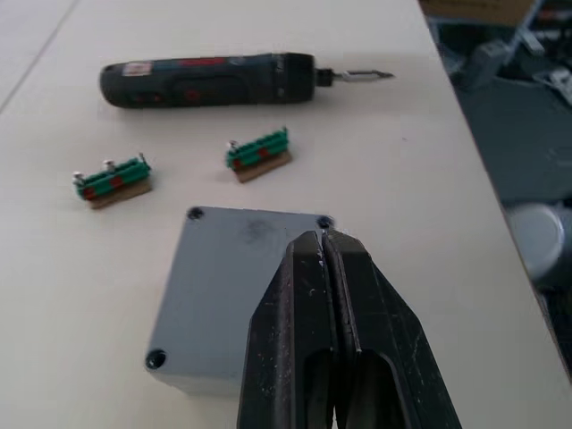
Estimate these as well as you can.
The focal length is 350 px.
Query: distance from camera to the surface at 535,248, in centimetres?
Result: 34.8 centimetres
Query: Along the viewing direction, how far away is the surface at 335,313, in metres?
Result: 0.066 metres
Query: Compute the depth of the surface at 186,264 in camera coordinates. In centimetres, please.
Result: 15.6 centimetres
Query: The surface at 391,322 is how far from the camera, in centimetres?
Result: 6.2 centimetres
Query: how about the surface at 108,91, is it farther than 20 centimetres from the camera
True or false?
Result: true
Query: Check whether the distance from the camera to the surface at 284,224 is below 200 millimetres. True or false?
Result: true
